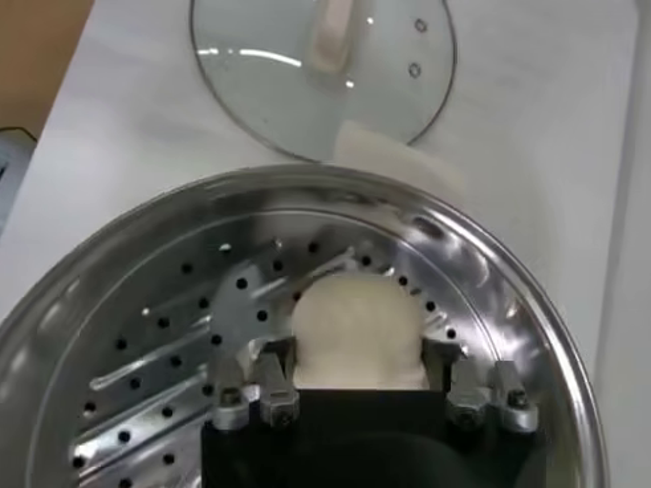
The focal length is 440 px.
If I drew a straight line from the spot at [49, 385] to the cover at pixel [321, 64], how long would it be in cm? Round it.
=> Approximately 34 centimetres.
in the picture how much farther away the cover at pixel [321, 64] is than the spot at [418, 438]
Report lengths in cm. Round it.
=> Approximately 28 centimetres.
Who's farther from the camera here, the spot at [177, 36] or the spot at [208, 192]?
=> The spot at [177, 36].
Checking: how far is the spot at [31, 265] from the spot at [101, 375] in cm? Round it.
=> Approximately 21 centimetres.
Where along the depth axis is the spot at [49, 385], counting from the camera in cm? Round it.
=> Approximately 22 centimetres.
